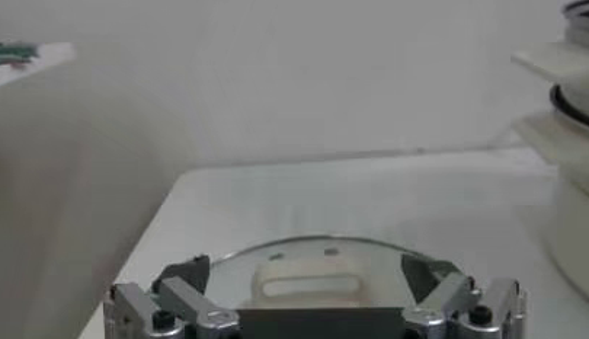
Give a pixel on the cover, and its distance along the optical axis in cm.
[307, 269], 35 cm
